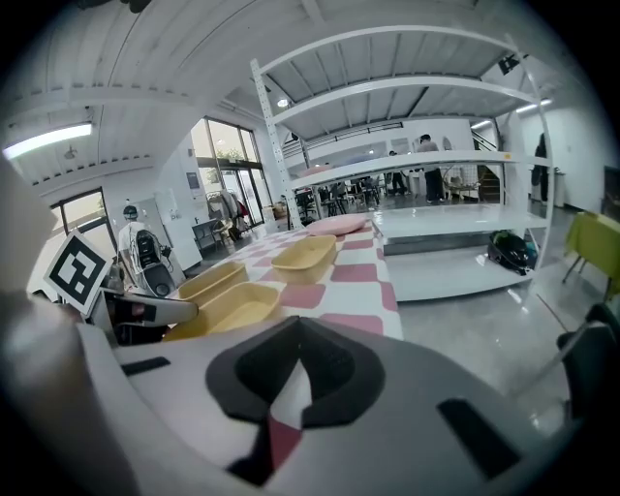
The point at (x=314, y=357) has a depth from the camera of 8.4 centimeters.
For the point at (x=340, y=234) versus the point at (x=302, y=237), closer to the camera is the point at (x=340, y=234).
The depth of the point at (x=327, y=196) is 341.1 centimeters.
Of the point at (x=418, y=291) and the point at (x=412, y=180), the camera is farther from the point at (x=412, y=180).
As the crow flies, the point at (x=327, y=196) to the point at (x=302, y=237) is 311.0 centimeters.
